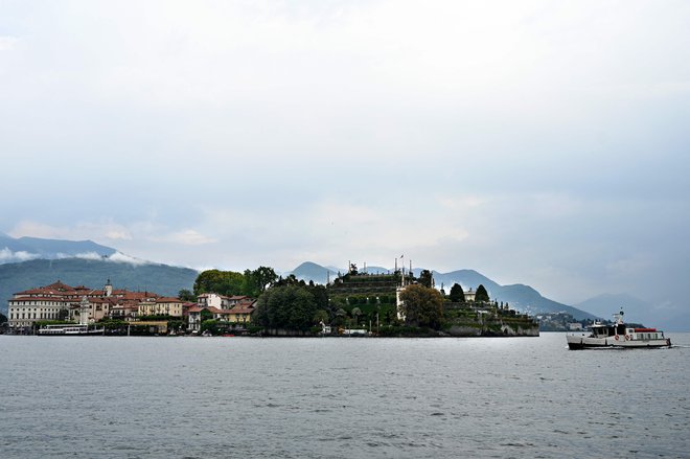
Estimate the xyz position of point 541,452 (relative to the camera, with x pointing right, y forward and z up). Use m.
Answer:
(9.14, 32.12, -10.39)

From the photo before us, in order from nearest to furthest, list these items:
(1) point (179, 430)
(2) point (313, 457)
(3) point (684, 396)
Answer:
(2) point (313, 457)
(1) point (179, 430)
(3) point (684, 396)

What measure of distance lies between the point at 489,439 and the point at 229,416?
1581cm

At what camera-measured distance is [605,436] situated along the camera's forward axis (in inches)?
1411

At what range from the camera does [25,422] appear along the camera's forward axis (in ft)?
128

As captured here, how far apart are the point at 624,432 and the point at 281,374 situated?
126ft

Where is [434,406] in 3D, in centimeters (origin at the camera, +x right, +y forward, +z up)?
(606, 4669, -1197)

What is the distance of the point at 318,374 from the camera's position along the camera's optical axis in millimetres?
69188

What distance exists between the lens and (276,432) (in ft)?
121

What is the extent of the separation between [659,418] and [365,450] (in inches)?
799

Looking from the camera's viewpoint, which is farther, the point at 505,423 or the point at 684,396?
the point at 684,396

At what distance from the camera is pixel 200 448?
1292 inches

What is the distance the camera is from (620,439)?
1380 inches

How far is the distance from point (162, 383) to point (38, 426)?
22391mm

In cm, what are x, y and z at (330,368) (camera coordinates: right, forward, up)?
(-158, 7731, -1561)

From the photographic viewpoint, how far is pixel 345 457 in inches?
1228

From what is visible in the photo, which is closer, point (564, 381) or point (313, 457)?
point (313, 457)

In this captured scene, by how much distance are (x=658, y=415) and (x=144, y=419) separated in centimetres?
3139

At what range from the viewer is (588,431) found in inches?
1475

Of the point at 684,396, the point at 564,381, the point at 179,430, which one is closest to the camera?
the point at 179,430

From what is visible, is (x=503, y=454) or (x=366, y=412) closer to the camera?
(x=503, y=454)

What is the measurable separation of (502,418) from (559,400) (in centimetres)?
1027

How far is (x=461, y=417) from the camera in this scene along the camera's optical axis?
4181 cm
